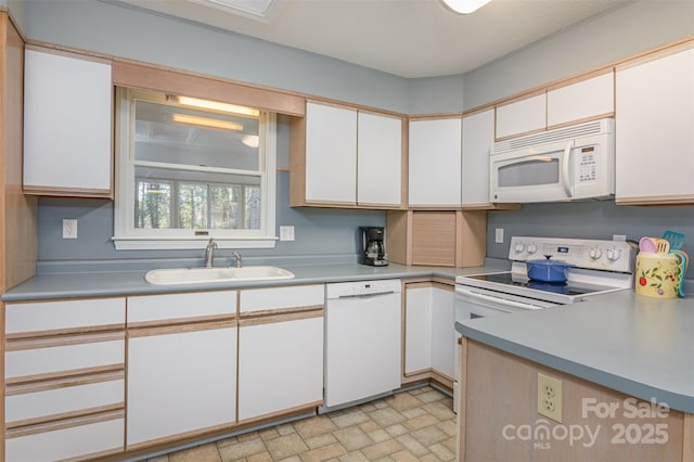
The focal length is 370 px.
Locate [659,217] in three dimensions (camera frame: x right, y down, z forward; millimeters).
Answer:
(1734, -75, 2062)

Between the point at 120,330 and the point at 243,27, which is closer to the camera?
the point at 120,330

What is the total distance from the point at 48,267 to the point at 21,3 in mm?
1389

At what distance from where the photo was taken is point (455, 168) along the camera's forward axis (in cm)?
297

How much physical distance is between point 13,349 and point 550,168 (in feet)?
9.77

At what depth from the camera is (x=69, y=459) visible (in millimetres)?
1771

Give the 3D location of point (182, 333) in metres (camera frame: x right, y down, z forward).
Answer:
(-0.87, 0.55, 1.98)

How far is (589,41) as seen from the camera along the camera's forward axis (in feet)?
7.23

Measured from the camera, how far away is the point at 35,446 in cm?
171

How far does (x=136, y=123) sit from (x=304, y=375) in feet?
6.49

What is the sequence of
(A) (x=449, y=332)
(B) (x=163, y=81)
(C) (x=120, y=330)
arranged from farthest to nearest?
(A) (x=449, y=332), (B) (x=163, y=81), (C) (x=120, y=330)

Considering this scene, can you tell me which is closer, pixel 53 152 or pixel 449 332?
pixel 53 152

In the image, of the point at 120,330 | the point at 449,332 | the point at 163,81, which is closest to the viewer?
the point at 120,330

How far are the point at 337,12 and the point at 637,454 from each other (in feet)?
7.75

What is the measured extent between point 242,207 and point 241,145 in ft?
1.54

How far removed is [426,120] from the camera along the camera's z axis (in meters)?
3.05

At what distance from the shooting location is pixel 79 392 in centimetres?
177

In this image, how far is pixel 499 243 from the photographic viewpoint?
3.04 metres

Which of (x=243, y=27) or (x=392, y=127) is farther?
(x=392, y=127)

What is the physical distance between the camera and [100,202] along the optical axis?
7.55ft

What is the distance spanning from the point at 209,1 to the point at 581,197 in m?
2.39

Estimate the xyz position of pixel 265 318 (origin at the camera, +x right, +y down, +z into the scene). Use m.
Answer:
(-0.48, 0.51, 2.19)

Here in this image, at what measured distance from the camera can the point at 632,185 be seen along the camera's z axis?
1.95m
